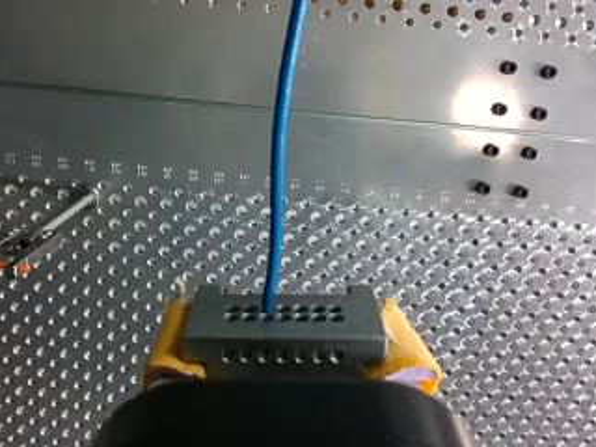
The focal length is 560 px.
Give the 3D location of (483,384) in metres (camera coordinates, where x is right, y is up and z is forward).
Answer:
(0.163, -0.142, 0.499)

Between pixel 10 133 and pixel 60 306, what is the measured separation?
0.14 metres

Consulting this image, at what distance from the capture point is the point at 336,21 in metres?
0.41

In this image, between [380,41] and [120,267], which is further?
[120,267]

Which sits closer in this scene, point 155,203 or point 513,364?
point 155,203

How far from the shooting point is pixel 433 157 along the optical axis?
0.44 meters

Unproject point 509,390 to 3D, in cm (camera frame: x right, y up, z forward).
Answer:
(18.7, -14.8, 50.2)

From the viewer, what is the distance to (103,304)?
46.5 cm

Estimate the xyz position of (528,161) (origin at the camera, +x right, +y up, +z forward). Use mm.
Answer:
(178, 48, 445)

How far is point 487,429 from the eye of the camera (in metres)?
0.51

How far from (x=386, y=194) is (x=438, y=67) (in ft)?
0.33

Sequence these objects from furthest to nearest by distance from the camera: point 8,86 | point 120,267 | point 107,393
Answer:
point 107,393
point 120,267
point 8,86

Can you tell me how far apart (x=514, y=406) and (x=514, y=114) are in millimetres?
259

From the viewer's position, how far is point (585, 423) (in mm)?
515

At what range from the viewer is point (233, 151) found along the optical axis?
0.43 m

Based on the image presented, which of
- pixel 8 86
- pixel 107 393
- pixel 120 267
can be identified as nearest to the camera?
pixel 8 86

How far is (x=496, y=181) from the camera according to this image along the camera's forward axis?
1.471 ft

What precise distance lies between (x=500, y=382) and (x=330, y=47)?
0.32 m

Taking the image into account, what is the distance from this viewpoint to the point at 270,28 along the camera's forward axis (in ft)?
1.34

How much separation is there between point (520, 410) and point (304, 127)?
32.0 cm

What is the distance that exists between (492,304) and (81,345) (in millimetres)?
352

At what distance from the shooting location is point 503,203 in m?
0.45
